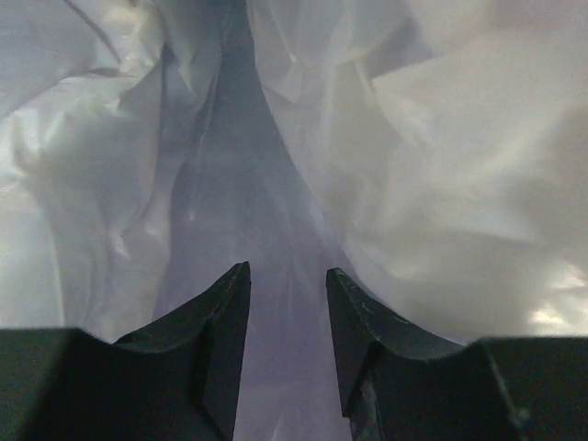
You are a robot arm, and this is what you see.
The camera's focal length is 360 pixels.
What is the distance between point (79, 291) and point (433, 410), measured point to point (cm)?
The distance is about 21.1cm.
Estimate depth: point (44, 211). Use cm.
It's about 20.1cm away.
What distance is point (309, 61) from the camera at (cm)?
Its depth is about 18.4cm.
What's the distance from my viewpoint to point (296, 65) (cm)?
Somewhere near 18.6cm.
